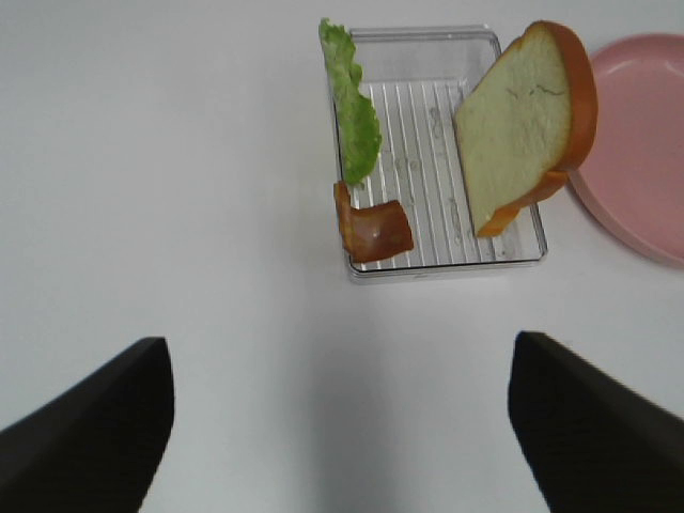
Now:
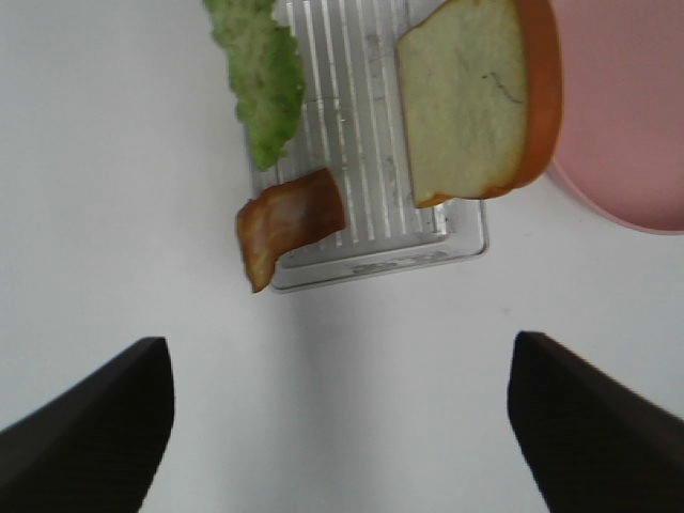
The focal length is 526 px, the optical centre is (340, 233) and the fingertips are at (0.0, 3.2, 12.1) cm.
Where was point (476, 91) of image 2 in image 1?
[526, 106]
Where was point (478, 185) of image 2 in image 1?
[534, 177]
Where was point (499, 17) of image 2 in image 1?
[539, 46]
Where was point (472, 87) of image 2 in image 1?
[522, 105]
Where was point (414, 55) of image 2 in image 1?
[469, 114]
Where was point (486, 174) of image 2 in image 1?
[541, 163]
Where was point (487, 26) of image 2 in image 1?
[530, 57]
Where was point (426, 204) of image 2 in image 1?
[486, 232]
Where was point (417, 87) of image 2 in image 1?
[474, 136]
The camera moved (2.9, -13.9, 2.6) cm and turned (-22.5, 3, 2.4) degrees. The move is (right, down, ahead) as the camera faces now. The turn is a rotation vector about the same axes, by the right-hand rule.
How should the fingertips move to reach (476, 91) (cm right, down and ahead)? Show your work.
Match in image 1: (526, 106)
Lens distortion: small
With the camera's turn undone = (526, 106) rotated by (22.5, -3, -2.4) degrees = (518, -154)
Disparity in y = -154 - 91 = -245 px
Pixels from centre = -154 - 233 = -387 px
Depth = (focal length * move down - pixels from centre * move ahead) / disparity = (526 * (-13.9) - (-387) * 2.6) / (-245) = (-7311.4 - (-1006.2)) / (-245) = -6305.2 / (-245) = 25.7 cm
Right of the camera = (x - centre x) * depth / focal length = (476 - 340) * 25.7 / 526 = 6.6 cm
Down from the camera = (y - centre y) * depth / focal length = (91 - 233) * 25.7 / 526 = -6.9 cm
Offset = (right, down, depth) - fingertips = (6.6, -6.9, 25.7) - (0.0, 3.2, 12.1) = (6.6, -10.1, 13.6) cm
Is that point where the fingertips would close? no
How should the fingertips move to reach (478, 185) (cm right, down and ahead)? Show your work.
Match in image 1: (534, 177)
Lens distortion: small
With the camera's turn undone = (534, 177) rotated by (22.5, -3, -2.4) degrees = (519, -59)
Disparity in y = -59 - 185 = -244 px
Pixels from centre = -59 - 233 = -292 px
Depth = (focal length * move down - pixels from centre * move ahead) / disparity = (526 * (-13.9) - (-292) * 2.6) / (-244) = (-7311.4 - (-759.2)) / (-244) = -6552.2 / (-244) = 26.9 cm
Right of the camera = (x - centre x) * depth / focal length = (478 - 340) * 26.9 / 526 = 7.1 cm
Down from the camera = (y - centre y) * depth / focal length = (185 - 233) * 26.9 / 526 = -2.5 cm
Offset = (right, down, depth) - fingertips = (7.1, -2.5, 26.9) - (0.0, 3.2, 12.1) = (7.1, -5.7, 14.8) cm
Is that point where the fingertips would close? no
